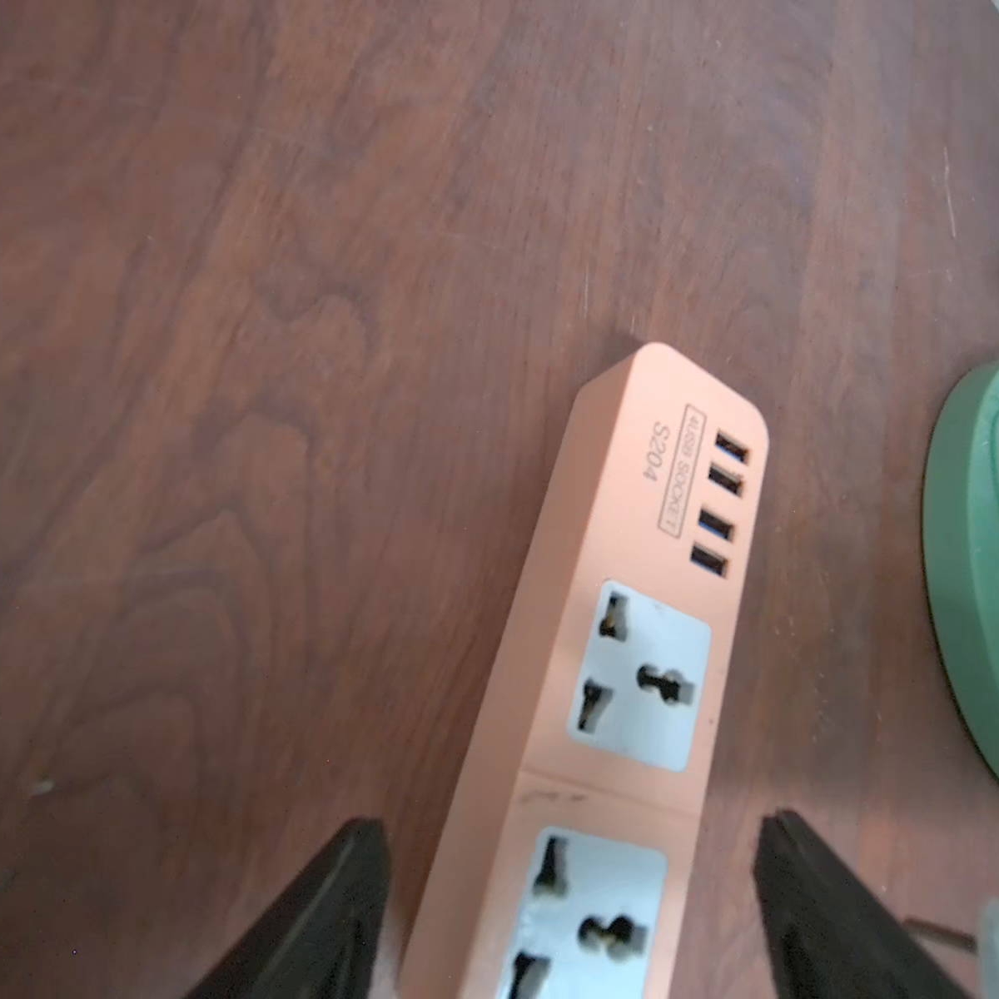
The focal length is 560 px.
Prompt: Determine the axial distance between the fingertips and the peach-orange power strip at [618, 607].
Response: 1.6 inches.

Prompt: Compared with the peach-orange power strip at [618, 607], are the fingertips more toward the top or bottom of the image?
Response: Bottom.

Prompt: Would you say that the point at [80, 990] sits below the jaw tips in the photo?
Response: Yep.

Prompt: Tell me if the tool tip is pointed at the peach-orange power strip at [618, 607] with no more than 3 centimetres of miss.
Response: Yep.

